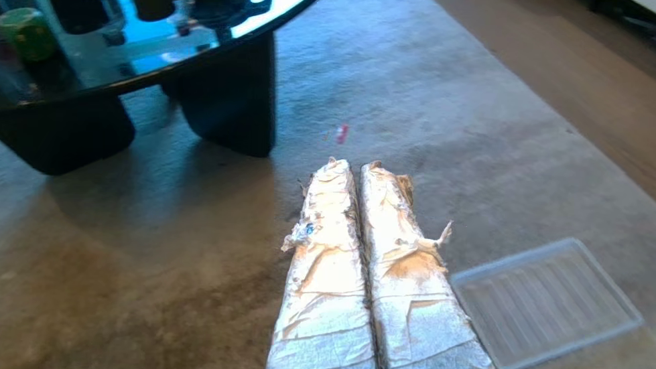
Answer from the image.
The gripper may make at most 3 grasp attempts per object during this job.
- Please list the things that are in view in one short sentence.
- A glass-topped table with several items on it, a pair of worn, tape-wrapped gripper fingers, a clear ridged plastic piece and a small red scrap on the floor are in view.
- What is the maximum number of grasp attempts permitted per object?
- 3 attempts per object
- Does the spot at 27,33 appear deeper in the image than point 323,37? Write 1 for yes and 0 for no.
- 0
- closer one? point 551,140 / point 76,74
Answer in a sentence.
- Looking at point 551,140 and point 76,74, the camera sits closer to point 76,74.
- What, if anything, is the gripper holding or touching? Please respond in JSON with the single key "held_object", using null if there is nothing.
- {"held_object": null}
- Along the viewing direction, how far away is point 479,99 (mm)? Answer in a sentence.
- In camera coordinates, point 479,99 has a depth of 1155mm.
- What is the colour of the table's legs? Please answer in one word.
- Black
